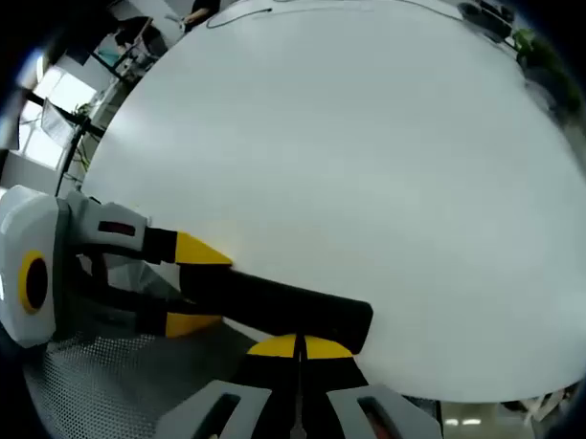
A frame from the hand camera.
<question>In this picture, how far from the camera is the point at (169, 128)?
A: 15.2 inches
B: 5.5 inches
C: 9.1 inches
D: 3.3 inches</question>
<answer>C: 9.1 inches</answer>
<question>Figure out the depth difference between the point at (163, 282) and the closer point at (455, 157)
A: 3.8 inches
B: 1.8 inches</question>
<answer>B: 1.8 inches</answer>
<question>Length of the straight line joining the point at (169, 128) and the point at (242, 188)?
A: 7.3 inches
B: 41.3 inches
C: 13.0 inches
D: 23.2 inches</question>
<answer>A: 7.3 inches</answer>
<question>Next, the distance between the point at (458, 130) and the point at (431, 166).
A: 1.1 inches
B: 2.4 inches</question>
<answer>B: 2.4 inches</answer>
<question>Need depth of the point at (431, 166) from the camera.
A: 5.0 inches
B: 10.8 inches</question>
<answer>A: 5.0 inches</answer>
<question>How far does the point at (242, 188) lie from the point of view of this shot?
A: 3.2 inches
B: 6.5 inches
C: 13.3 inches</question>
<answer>B: 6.5 inches</answer>
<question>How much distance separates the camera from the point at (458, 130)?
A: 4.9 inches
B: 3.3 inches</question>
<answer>A: 4.9 inches</answer>
